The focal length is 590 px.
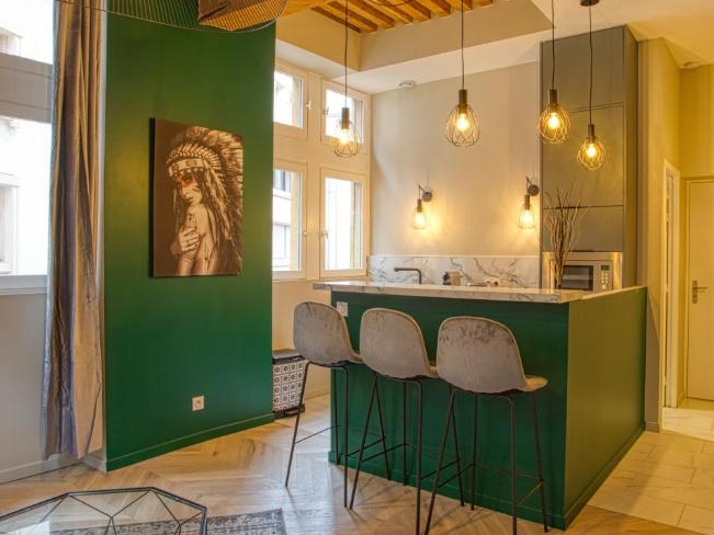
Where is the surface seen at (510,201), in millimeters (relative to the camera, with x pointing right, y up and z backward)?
(1485, 640, -5602)

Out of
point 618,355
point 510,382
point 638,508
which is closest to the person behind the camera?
point 510,382

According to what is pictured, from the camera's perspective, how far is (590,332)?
317 cm

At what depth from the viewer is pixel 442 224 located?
6075 mm

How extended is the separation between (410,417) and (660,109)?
3.22 metres

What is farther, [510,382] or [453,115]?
[453,115]

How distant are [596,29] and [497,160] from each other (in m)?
1.52

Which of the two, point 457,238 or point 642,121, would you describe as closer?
point 642,121

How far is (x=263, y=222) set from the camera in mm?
4552

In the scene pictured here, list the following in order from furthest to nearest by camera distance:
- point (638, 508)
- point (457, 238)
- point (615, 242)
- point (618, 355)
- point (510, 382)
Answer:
point (457, 238), point (615, 242), point (618, 355), point (638, 508), point (510, 382)

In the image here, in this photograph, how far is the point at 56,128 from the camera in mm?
3357

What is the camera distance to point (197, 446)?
404cm

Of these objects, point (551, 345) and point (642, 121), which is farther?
point (642, 121)

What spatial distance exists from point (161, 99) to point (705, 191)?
15.4ft

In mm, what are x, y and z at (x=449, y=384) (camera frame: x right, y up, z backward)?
(460, -580, -2912)

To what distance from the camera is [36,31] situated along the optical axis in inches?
139

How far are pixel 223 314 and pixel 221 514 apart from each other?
161cm

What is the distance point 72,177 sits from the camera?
3408mm

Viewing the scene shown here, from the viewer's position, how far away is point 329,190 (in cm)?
619

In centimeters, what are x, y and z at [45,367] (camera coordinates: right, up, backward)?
(-178, -57, -344)

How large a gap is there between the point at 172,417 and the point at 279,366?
1.03 m

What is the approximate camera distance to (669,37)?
456 centimetres

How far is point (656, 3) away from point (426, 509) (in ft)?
12.1
